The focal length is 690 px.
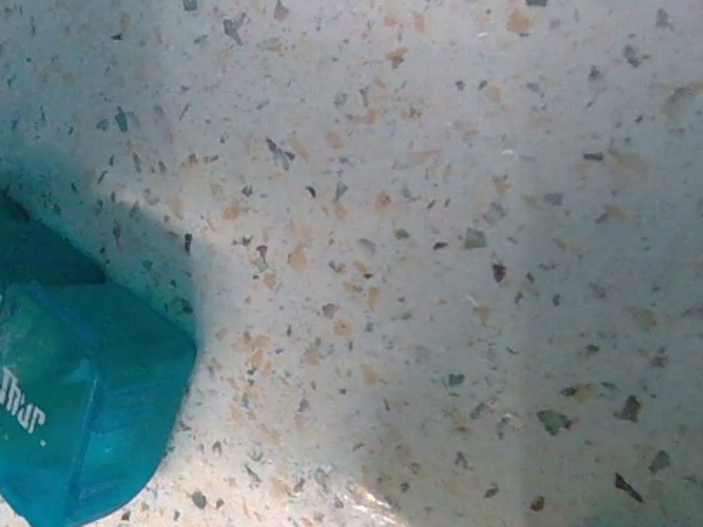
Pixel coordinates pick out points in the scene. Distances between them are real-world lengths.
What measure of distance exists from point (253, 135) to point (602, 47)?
57 millimetres

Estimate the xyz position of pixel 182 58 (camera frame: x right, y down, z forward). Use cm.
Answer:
(-3.0, -3.7, 12.5)

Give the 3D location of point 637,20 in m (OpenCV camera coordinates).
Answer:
(0.034, -0.029, 0.083)

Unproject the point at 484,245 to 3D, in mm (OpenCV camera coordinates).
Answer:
(18, -2, 94)

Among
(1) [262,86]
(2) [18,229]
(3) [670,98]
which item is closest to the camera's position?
(3) [670,98]

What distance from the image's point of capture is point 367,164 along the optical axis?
0.104 metres

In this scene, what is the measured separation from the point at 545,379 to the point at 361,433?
1.22 inches

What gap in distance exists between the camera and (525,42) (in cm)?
9.1

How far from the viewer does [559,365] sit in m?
0.089

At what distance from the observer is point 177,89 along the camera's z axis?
0.126 m

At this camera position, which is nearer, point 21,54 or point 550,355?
point 550,355

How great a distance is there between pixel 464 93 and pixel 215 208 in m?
0.049

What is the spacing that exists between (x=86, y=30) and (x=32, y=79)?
0.021 m

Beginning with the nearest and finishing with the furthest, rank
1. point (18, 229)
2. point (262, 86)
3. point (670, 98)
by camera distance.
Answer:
point (670, 98) → point (262, 86) → point (18, 229)

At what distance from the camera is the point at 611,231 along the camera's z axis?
0.279 feet

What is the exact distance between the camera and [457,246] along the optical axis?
9.6 centimetres

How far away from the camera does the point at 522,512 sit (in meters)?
0.092

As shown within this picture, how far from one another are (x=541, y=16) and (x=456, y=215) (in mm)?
28

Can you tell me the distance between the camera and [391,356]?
103mm

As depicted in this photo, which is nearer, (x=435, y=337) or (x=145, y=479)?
(x=435, y=337)

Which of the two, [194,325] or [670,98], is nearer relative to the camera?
[670,98]

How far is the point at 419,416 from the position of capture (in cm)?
10.0

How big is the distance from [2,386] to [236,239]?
50mm
